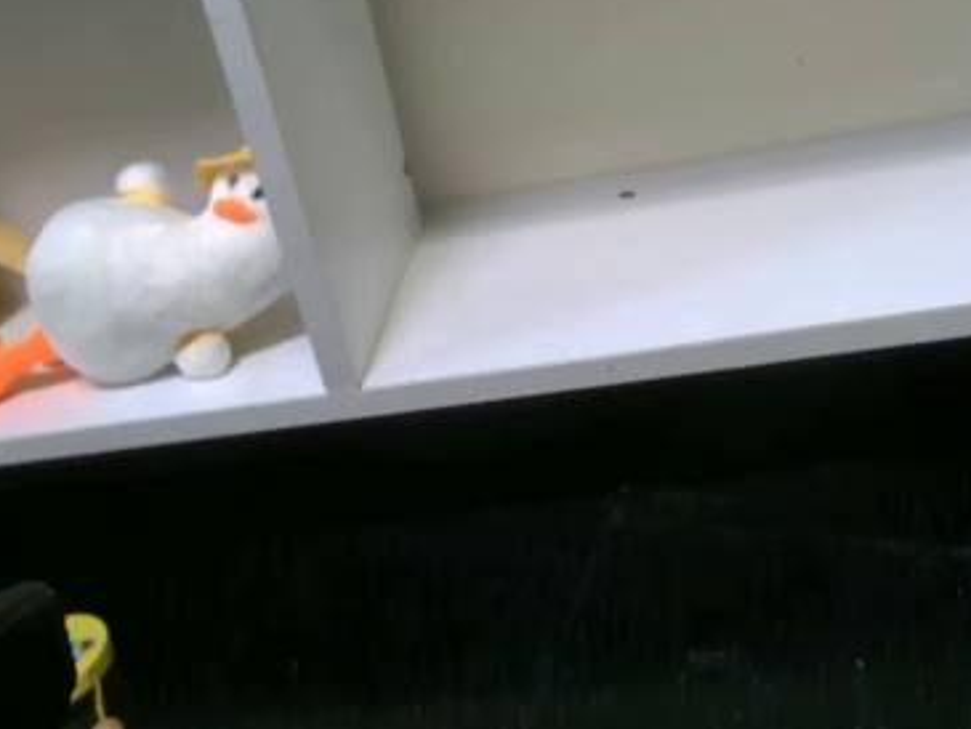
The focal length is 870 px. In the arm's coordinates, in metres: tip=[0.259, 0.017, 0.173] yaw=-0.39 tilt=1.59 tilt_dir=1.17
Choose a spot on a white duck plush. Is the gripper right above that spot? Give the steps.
White duck plush: at (150, 275)
Spot straight below the gripper: below the image
Error right in the image ≈ -0.144 m
Error up in the image ≈ 0.240 m
Image right, in the arm's axes = (cos(yaw), sin(yaw)) = (cos(-0.39), sin(-0.39)) = (0.925, -0.380)
Image up, in the arm's axes = (-sin(yaw), cos(yaw)) = (0.380, 0.925)
Move = error right × image right + error up × image up = -0.144 × (0.925, -0.380) + 0.240 × (0.380, 0.925) = (-0.042, 0.277) m
Goal = tip + move = (0.259, 0.017) + (-0.042, 0.277) = (0.217, 0.294) m
Length of the move = √((-0.042)² + 0.277²) = 0.280 m
Lined up (within 0.02 m)? 0.280 ≥ 0.02, so no
